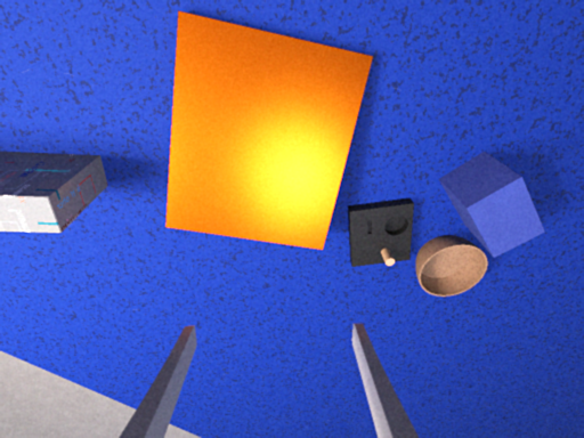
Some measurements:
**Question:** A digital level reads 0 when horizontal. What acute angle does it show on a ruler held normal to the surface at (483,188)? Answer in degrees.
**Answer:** 0

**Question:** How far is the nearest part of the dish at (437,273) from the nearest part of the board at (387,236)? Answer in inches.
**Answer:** 0.4

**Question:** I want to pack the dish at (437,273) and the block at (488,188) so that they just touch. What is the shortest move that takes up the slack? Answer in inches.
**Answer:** 0.4

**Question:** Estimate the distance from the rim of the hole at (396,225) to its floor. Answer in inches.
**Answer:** 0.4

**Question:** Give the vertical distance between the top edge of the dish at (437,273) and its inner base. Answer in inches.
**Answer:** 1.0

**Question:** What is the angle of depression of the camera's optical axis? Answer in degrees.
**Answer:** 58

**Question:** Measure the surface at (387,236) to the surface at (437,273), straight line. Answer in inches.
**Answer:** 4.1

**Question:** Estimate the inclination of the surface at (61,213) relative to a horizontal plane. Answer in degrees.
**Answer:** 89

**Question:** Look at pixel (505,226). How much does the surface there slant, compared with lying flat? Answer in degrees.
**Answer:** 0

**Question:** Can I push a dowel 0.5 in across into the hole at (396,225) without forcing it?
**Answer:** yes

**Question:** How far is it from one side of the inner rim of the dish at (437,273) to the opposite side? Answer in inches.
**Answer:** 3.1

